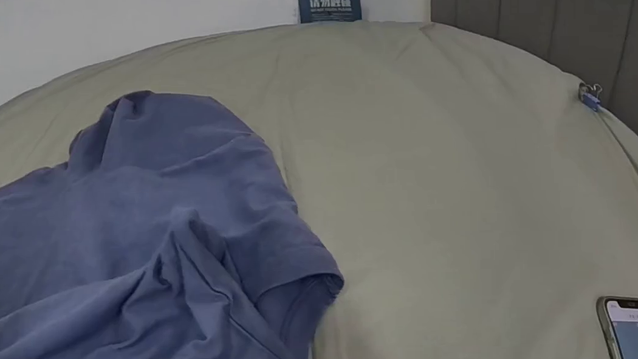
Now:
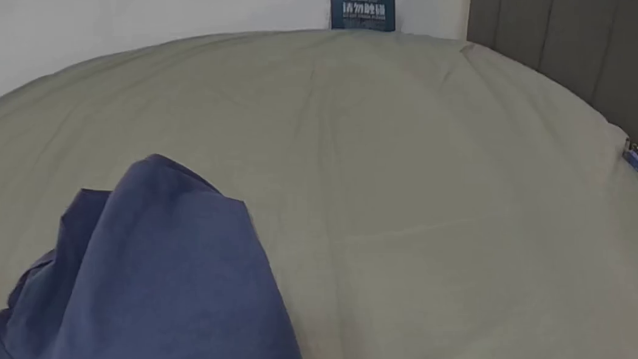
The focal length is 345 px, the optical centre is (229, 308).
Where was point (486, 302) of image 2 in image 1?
[438, 211]
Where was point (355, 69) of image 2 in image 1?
[317, 53]
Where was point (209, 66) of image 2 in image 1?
[184, 63]
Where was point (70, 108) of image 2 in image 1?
[60, 110]
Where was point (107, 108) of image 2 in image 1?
[95, 106]
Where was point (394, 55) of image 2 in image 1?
[356, 38]
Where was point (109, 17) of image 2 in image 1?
[89, 30]
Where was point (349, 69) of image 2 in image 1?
[311, 53]
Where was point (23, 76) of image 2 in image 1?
[11, 91]
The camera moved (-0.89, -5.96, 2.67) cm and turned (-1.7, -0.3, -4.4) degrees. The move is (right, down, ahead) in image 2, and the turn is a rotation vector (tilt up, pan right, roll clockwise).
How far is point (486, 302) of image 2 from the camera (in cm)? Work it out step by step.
In image 1: (438, 211)
Lens distortion: too large to triangulate
Depth ≈ 18.1 cm
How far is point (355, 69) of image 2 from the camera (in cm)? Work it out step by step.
In image 1: (317, 53)
Lens distortion: too large to triangulate
Depth ≈ 39.4 cm
